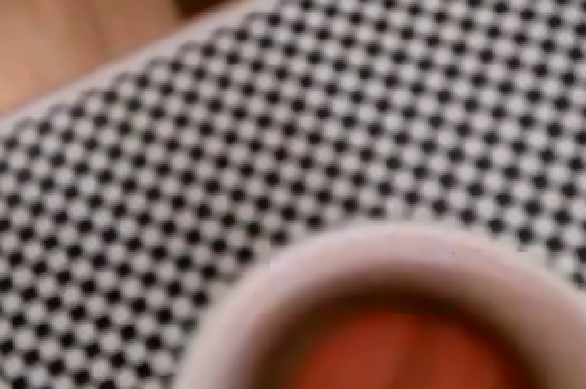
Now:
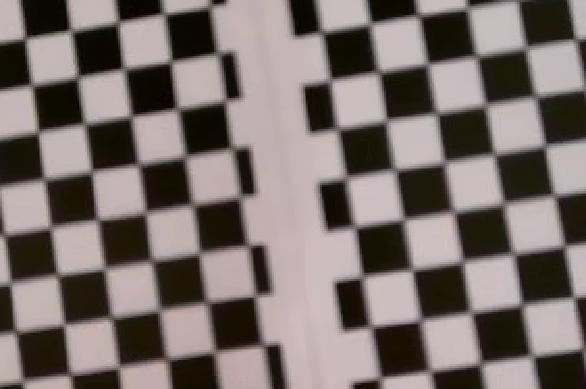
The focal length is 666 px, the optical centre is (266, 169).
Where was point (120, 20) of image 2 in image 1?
out of view
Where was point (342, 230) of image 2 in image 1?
out of view
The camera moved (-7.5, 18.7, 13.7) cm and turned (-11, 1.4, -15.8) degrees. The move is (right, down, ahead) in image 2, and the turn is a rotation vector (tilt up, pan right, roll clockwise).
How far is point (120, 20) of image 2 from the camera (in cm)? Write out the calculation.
Match in image 1: out of view, so can't triangulate
Estimated depth ≈ 9.4 cm
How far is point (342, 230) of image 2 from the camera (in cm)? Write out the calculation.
Match in image 1: out of view, so can't triangulate
Estimated depth ≈ 9.2 cm
